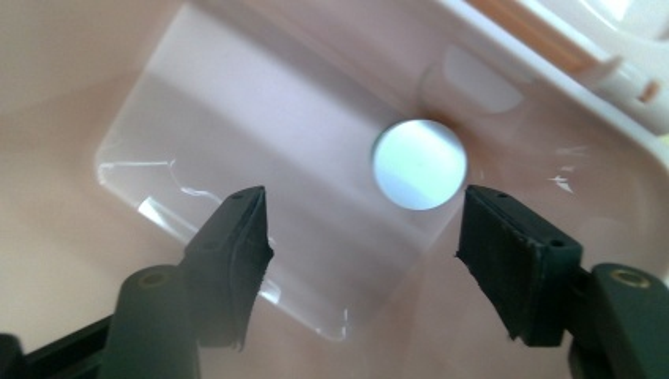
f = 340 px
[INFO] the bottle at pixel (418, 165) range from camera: 15.0 cm.
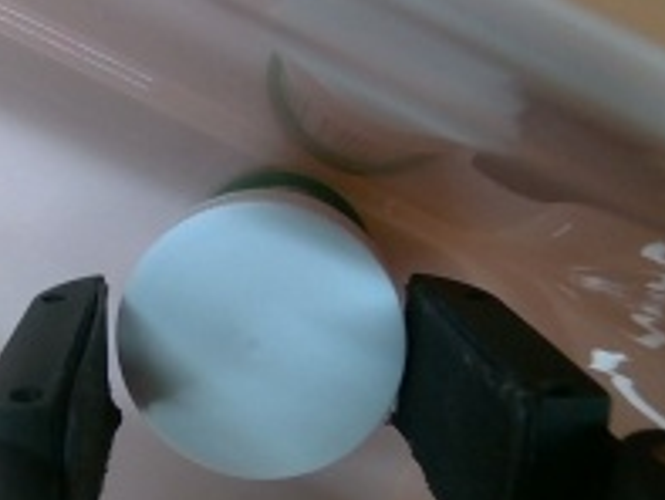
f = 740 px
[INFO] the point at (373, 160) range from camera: 15.3 cm.
